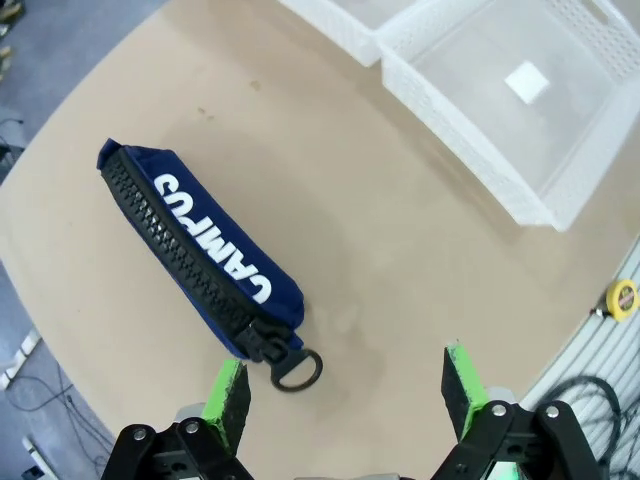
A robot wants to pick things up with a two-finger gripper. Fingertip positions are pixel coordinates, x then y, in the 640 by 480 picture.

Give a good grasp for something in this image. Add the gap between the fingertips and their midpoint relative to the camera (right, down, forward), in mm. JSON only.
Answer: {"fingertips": [[172, 284], [222, 235]], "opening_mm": 54, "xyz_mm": [-90, 11, 256]}

